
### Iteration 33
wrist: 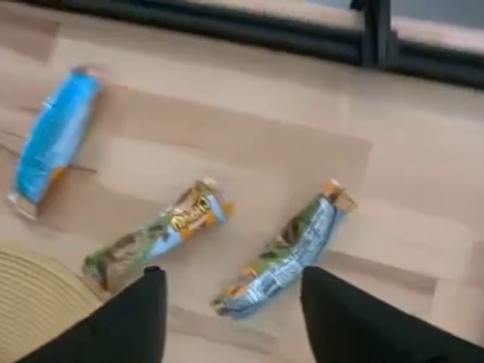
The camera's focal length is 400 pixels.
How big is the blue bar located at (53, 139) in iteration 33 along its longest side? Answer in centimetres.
Approx. 12.4 cm

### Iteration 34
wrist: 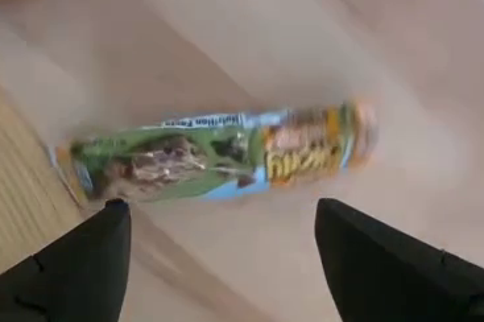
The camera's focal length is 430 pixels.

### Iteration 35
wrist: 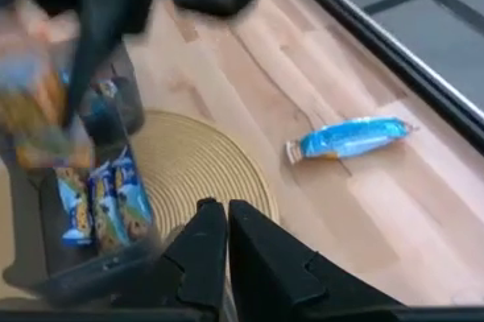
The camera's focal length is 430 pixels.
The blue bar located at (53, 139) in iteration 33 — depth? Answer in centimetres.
Approx. 31.8 cm
